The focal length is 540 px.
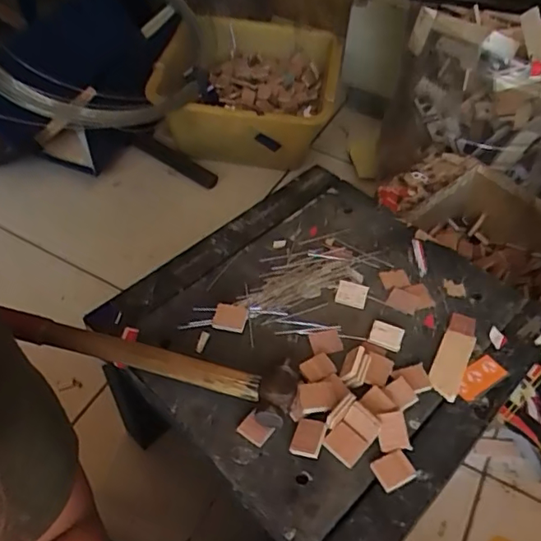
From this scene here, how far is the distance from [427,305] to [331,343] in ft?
0.299

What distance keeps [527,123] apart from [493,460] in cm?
36.9

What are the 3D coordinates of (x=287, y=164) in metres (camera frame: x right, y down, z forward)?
(0.026, -0.162, 0.824)

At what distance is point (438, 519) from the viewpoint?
20.77 inches

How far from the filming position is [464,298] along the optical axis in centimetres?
45.1

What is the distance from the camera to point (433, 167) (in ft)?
2.004

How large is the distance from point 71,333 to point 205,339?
98 mm

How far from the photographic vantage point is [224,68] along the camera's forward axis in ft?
2.888

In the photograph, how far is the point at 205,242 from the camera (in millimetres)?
477

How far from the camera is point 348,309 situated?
441mm

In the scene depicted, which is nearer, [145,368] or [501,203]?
[145,368]

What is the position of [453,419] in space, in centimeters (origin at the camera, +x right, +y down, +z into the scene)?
(12.8, 10.5, 38.0)

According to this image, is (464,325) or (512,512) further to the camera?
(512,512)

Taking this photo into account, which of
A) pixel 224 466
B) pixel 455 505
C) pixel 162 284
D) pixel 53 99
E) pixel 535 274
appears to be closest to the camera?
pixel 224 466

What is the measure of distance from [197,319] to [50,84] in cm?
42.3

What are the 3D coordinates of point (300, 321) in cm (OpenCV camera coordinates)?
(2.4, 4.0, 43.0)

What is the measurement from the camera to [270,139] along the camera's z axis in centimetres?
78.2

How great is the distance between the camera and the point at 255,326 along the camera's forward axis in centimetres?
42.3

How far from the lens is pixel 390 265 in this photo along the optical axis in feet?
1.537

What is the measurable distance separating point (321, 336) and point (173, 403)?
0.123m

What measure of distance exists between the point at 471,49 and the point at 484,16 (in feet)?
0.137

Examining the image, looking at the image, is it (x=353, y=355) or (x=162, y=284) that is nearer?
(x=353, y=355)

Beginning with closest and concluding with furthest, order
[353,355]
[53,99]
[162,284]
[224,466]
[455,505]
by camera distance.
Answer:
1. [224,466]
2. [353,355]
3. [162,284]
4. [455,505]
5. [53,99]
